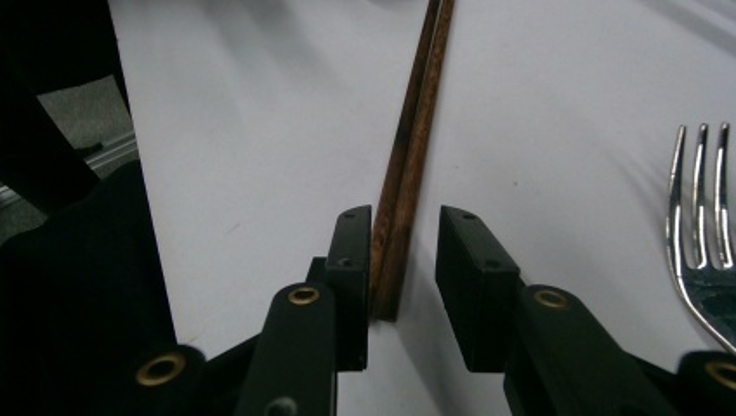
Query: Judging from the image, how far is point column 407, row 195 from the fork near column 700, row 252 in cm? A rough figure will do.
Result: 9
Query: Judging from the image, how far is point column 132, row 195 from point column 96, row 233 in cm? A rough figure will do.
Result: 3
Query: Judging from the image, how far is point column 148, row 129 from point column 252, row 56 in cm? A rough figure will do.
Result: 6
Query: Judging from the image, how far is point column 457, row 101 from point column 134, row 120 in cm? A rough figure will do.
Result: 16
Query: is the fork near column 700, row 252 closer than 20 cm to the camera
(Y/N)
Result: Y.
